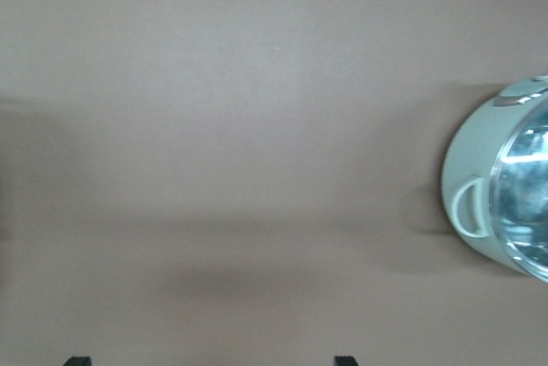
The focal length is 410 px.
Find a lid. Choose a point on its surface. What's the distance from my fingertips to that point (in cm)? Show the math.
Where the fingertips would meet: at (214, 365), depth ≈ 16.4 cm
Lid: at (533, 174), depth ≈ 55.7 cm
Forward = object depth - fingertip depth = 55.7 - 16.4 = 39.3 cm
Right of the fingertips ≈ 41.4 cm
Down from the fingertips ≈ -11.3 cm
Total distance = sqrt(forward^2 + right^2 + down^2) = sqrt(39.3^2 + 41.4^2 + (-11.3)^2) = 58.2 cm
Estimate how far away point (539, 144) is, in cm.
54.2
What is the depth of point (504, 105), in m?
0.489
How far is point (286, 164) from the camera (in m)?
0.588
